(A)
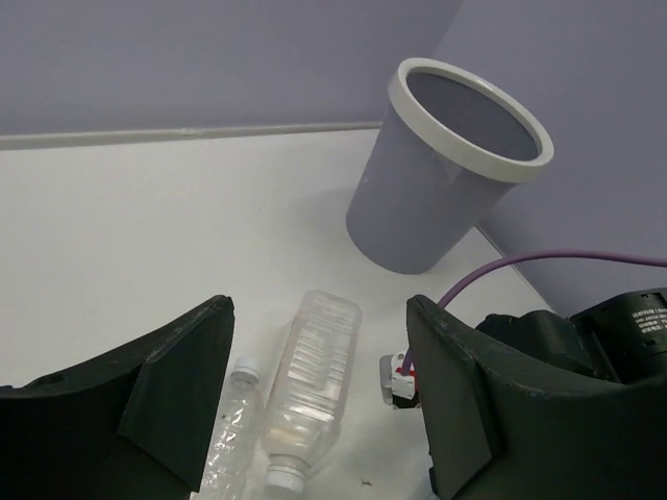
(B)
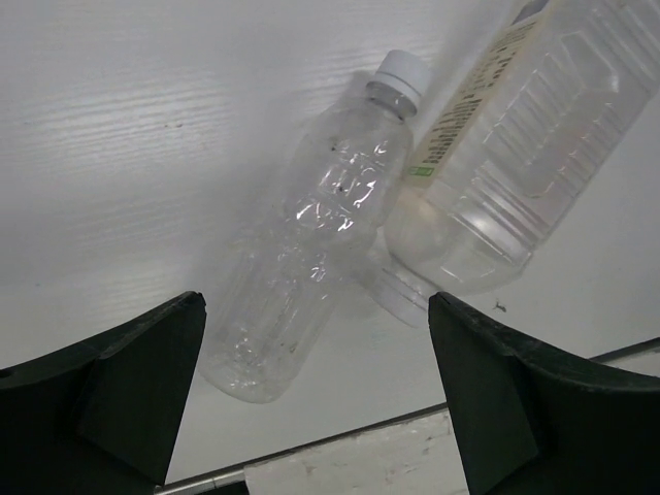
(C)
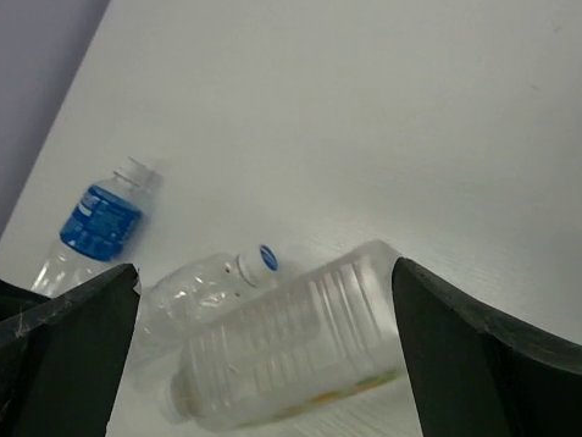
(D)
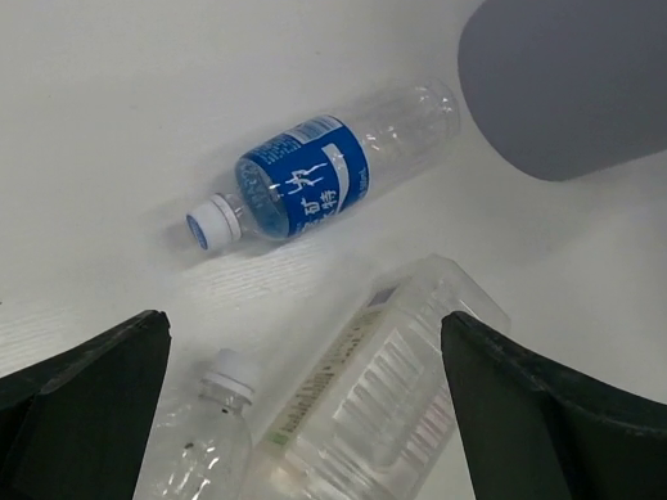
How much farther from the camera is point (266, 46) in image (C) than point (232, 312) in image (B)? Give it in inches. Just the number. 10.0
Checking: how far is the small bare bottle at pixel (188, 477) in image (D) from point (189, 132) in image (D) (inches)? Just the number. 8.7
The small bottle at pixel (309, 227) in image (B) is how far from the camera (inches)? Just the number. 10.0
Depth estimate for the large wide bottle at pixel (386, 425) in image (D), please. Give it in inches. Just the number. 10.8
